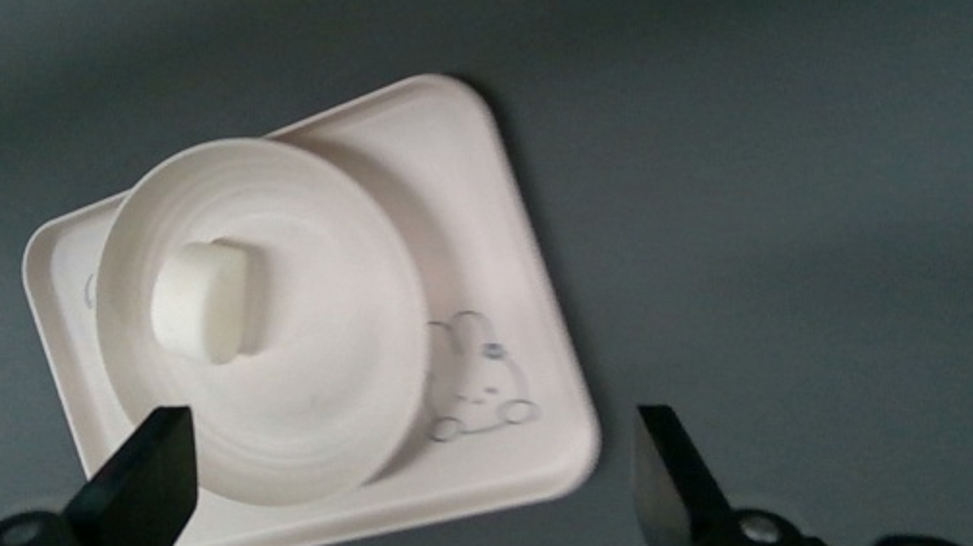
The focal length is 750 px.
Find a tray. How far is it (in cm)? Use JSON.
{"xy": [502, 436], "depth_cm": 38.3}
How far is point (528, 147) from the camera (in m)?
0.372
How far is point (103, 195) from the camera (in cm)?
43.9
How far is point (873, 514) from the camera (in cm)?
34.2
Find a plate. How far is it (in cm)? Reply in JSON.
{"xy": [313, 408], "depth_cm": 41.0}
